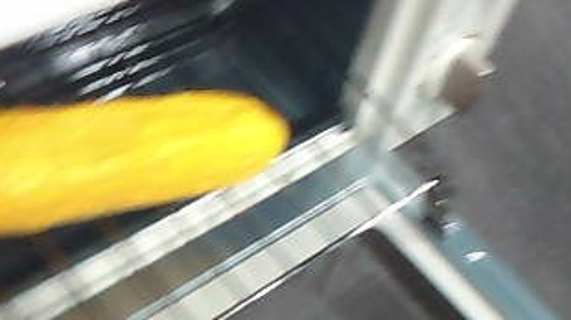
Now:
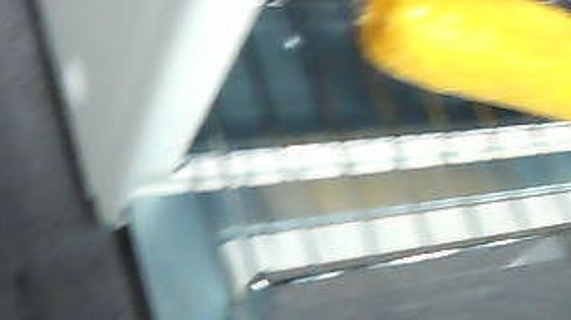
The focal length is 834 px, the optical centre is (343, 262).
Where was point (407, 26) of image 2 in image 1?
out of view
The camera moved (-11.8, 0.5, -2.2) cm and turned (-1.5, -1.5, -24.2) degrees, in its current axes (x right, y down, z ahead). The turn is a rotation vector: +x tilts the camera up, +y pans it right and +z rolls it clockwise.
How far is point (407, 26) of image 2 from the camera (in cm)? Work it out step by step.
Match in image 1: out of view, so can't triangulate
Estimated depth ~ 28.0 cm
